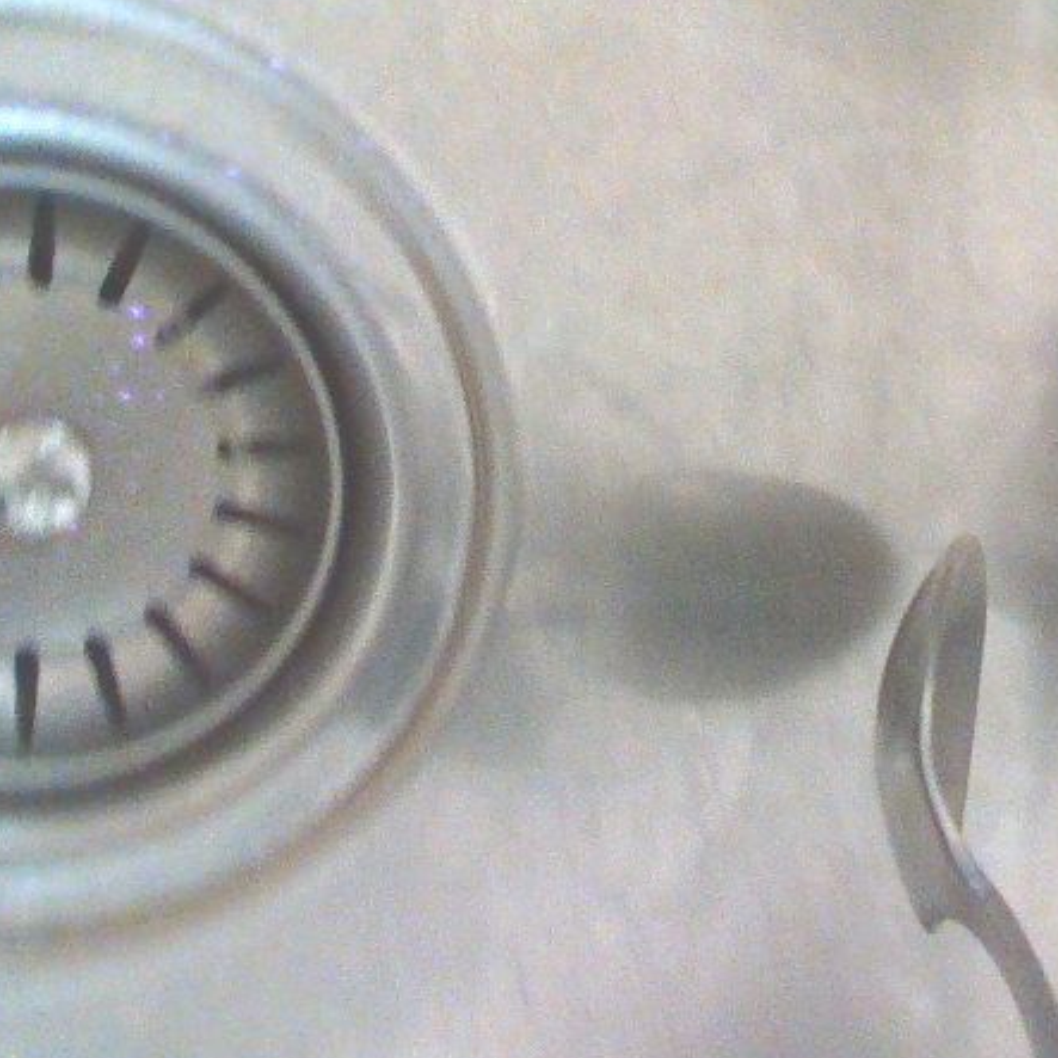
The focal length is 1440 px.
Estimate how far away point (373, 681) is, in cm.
20.6
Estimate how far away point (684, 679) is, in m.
0.22
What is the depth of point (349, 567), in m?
0.21
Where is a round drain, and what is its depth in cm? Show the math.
Location: (151, 500)
Edge pixels: (222, 41), (222, 882)
Apparent size = 882 - 41 = 841 px
True size ≈ 11.2 cm
Depth = focal length * true size / apparent size = 1440 * 11.2 / 841 = 19.2 cm
